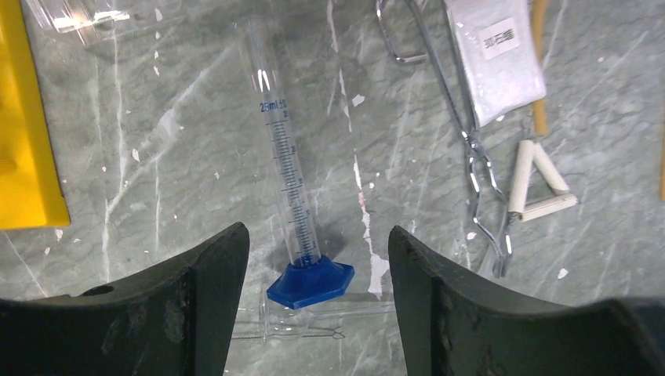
Input: Distance of pixel (206, 139) from the lens?
Output: ~0.212 metres.
Input: Distance of pixel (337, 41) from the lens?
Output: ~0.218 metres.
Input: Distance of pixel (77, 86) from the lens?
Output: ~0.191 metres.
Input: Distance of pixel (612, 78) from the lens?
Output: ~0.270 metres.
Input: Distance of pixel (550, 24) from the lens?
Output: ~0.248 metres.
